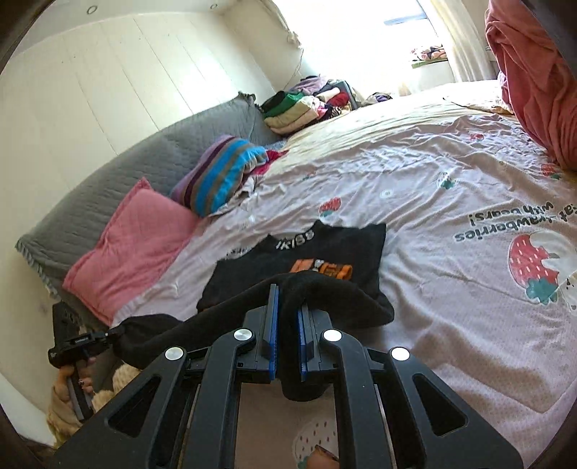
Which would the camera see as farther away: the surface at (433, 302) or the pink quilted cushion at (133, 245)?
The pink quilted cushion at (133, 245).

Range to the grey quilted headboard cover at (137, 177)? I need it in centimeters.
Approx. 96.6 centimeters.

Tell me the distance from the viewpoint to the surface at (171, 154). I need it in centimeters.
Approx. 115.1 centimeters.

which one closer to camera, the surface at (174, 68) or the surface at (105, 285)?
The surface at (105, 285).

